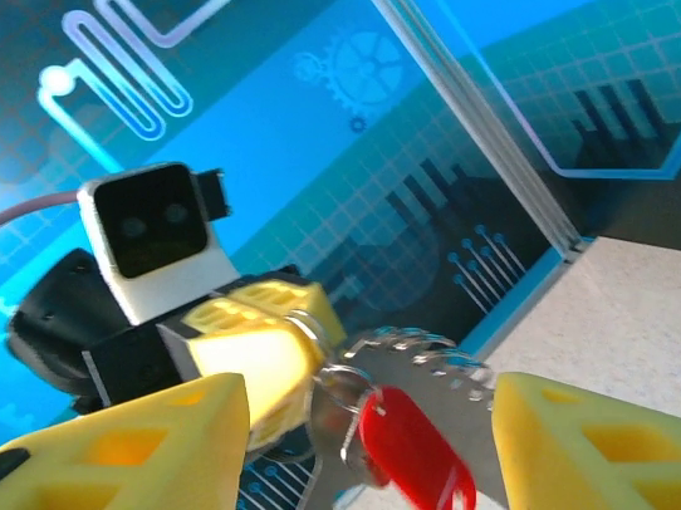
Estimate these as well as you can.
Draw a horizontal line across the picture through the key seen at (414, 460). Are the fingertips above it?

yes

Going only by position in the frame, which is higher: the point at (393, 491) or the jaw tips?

the jaw tips

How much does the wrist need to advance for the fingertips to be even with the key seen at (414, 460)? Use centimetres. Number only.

1.5

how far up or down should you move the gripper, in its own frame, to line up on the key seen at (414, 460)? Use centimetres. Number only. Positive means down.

3.8

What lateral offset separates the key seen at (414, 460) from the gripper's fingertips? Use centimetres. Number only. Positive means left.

-1.2

